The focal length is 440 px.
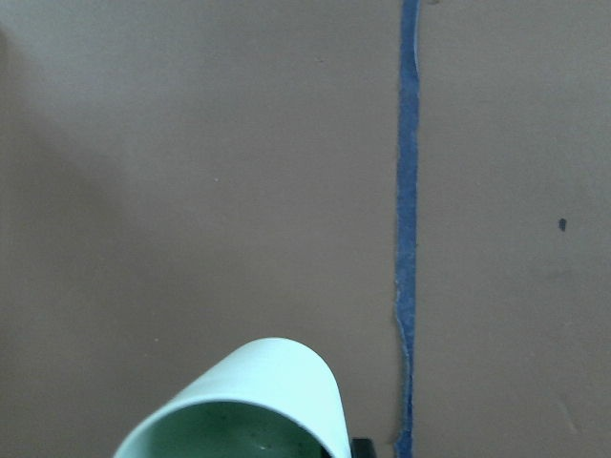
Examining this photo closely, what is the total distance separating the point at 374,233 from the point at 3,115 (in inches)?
8.71

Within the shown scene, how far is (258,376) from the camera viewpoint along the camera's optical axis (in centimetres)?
17.5

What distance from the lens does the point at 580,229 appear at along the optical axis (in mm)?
207

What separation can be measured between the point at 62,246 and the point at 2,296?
0.05 metres

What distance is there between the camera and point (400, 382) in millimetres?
219

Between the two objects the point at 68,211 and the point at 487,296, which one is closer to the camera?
the point at 487,296

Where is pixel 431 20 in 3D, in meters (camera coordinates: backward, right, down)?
(-0.218, 0.062, -0.103)

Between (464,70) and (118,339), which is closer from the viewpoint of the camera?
(464,70)

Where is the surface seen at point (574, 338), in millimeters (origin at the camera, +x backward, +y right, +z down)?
(-207, 126, 52)

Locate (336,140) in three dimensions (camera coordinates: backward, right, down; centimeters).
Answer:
(-22.5, 1.5, -4.4)

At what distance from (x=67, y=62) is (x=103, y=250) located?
0.354 ft

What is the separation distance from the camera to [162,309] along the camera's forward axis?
0.24 meters

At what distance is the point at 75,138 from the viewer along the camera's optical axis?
0.25m

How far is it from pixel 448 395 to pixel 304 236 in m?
0.10

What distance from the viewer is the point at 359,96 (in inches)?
8.79

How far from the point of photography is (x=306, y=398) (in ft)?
0.56

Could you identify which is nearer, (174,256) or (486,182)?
(486,182)

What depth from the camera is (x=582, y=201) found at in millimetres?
207

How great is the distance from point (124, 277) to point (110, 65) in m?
0.12

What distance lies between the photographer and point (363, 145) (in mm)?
223

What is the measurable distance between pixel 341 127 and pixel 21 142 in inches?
7.17
